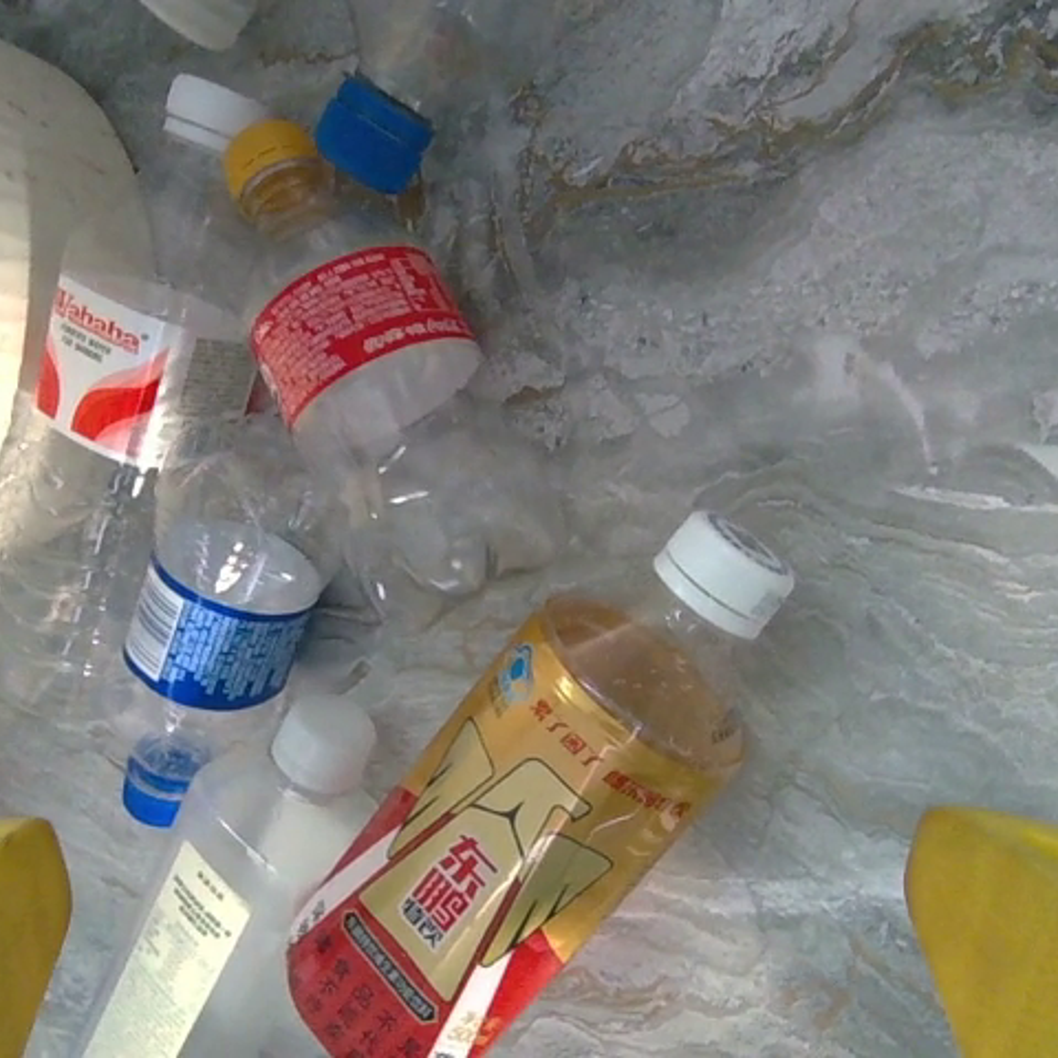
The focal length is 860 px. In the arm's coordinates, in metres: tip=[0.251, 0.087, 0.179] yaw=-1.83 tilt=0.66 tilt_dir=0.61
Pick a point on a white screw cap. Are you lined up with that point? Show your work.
White screw cap: at (713, 563)
Spot straight below the gripper: (792, 634)
Error right in the image ≈ -0.010 m
Error up in the image ≈ 0.022 m
Image right, in the arm's axes = (cos(yaw), sin(yaw)) = (cos(-1.83), sin(-1.83)) = (-0.256, -0.967)
Image up, in the arm's axes = (-sin(yaw), cos(yaw)) = (0.967, -0.256)
Move = error right × image right + error up × image up = -0.010 × (-0.256, -0.967) + 0.022 × (0.967, -0.256) = (0.024, 0.004) m
Goal = tip + move = (0.251, 0.087) + (0.024, 0.004) = (0.275, 0.091) m
Length of the move = √(0.024² + 0.004²) = 0.024 m
Lined up (within 0.02 m)? 0.024 ≥ 0.02, so no
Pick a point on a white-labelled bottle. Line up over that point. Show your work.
White-labelled bottle: at (146, 347)
Spot straight below the gripper: (792, 634)
Error right in the image ≈ -0.181 m
Error up in the image ≈ 0.089 m
Image right, in the arm's axes = (cos(yaw), sin(yaw)) = (cos(-1.83), sin(-1.83)) = (-0.256, -0.967)
Image up, in the arm's axes = (-sin(yaw), cos(yaw)) = (0.967, -0.256)
Move = error right × image right + error up × image up = -0.181 × (-0.256, -0.967) + 0.089 × (0.967, -0.256) = (0.132, 0.152) m
Goal = tip + move = (0.251, 0.087) + (0.132, 0.152) = (0.383, 0.239) m
Length of the move = √(0.132² + 0.152²) = 0.201 m
Lined up to begin with (within 0.02 m)? 0.201 ≥ 0.02, so no
